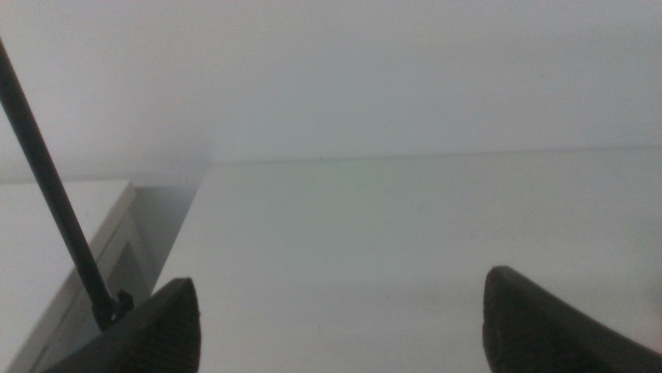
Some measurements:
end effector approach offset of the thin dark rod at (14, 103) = 30.8cm
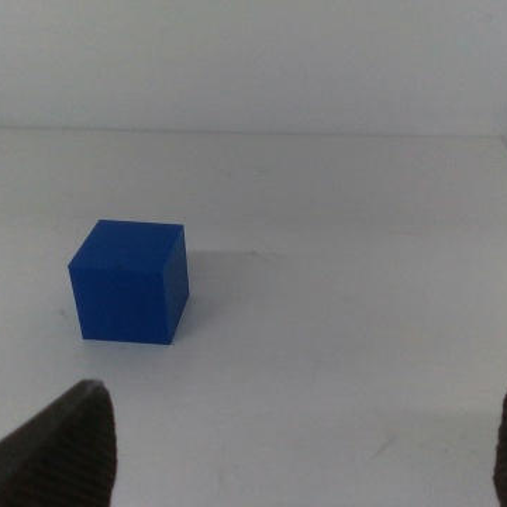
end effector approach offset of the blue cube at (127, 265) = 21.2cm
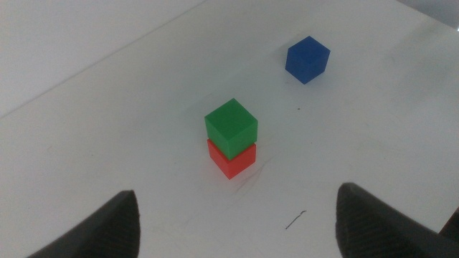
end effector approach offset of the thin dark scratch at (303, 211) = 27.5cm
